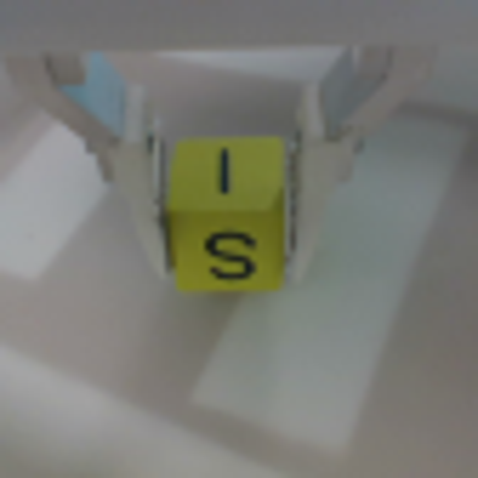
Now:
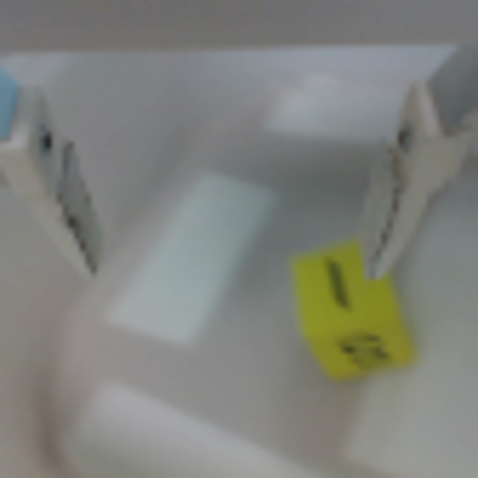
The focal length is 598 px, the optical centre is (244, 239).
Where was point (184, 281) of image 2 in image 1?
[56, 218]
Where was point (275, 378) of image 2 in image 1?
[143, 327]
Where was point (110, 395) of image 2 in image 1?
out of view
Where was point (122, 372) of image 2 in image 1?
out of view
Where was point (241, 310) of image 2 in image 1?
[116, 252]
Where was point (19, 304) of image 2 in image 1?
out of view
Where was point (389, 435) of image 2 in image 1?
[256, 391]
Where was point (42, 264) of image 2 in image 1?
out of view
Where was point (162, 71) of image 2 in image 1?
out of view
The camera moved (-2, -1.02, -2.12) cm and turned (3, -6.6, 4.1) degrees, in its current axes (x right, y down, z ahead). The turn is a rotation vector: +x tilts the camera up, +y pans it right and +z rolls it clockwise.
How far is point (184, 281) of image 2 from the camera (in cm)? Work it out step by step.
Same point in image 1: (56, 218)
Lens distortion: small
Without the rotation = (56, 218) rotated by (-3, 6.6, -4.1) degrees = (129, 260)
Disparity in x = 129 − 184 = -55 px
Pixels from centre = 129 − 244 = -115 px
Depth = (focal length × move right − pixels from centre × move ahead) / disparity = (598 × (-2) − (-115) × (-2.12)) / (-55) = (-1196 − 243.8) / (-55) = -1439.8 / (-55) = 26.2 cm
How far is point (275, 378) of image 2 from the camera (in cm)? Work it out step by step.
Same point in image 1: (143, 327)
Lens distortion: small
Without the rotation = (143, 327) rotated by (-3, 6.6, -4.1) degrees = (220, 363)
Disparity in x = 220 − 275 = -55 px
Pixels from centre = 220 − 244 = -24 px
Depth = (focal length × move right − pixels from centre × move ahead) / disparity = (598 × (-2) − (-24) × (-2.12)) / (-55) = (-1196 − 50.88) / (-55) = -1246.88 / (-55) = 22.7 cm
